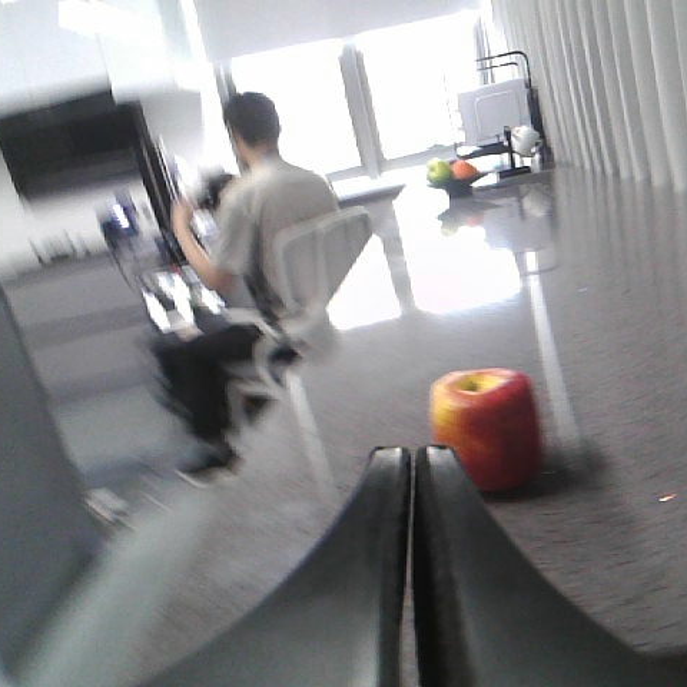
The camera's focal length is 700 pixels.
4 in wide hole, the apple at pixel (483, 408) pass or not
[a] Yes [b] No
a
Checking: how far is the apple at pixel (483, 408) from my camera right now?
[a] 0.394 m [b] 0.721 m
a
